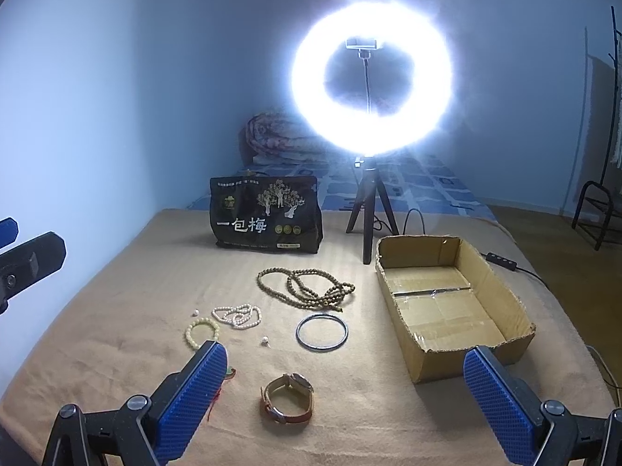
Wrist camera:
Q: Along the viewing direction, how far away is the black snack bag at (256,212), in meters? Reply in plain English.
A: It's about 0.563 m away.
Q: Along the viewing direction, how far away is the cardboard box at (447,305), in meters? Reply in plain English.
A: It's about 0.432 m away.
Q: Along the viewing direction, how far away is the brown-strapped wristwatch at (297,382), in meters? Reply in plain English.
A: It's about 0.300 m away.
Q: Can the hand, opened 0.3 m, get around the black snack bag at (256,212)?
A: yep
Q: If I drew a straight line from the brown-strapped wristwatch at (297,382) to the cardboard box at (447,305), how long would it be, in meters? Reply in plain English.
A: Just about 0.263 m.
